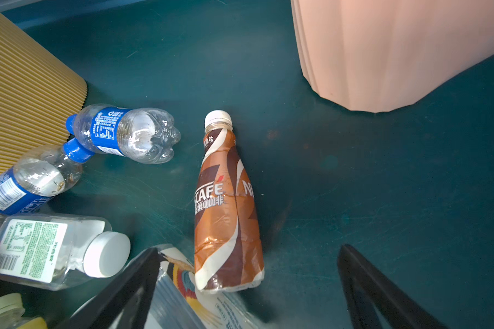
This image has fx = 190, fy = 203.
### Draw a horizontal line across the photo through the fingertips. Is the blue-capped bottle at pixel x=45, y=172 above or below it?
The blue-capped bottle at pixel x=45, y=172 appears above the fingertips in the photo.

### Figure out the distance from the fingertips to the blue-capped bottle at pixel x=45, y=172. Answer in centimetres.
It measures 27.8 cm.

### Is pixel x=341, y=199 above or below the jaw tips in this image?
In the image, pixel x=341, y=199 is above the jaw tips.

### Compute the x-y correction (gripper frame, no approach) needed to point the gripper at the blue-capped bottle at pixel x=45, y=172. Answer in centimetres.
It's 24.0 cm to the left and 3.8 cm down.

